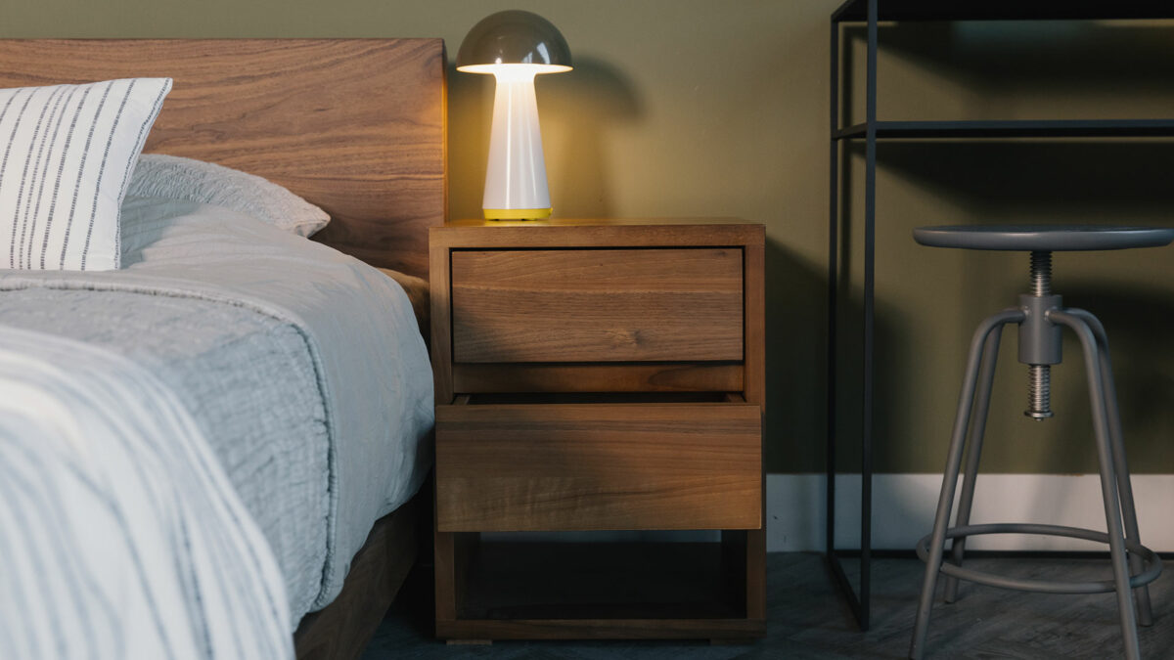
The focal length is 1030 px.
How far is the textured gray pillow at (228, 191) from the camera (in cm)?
154.1
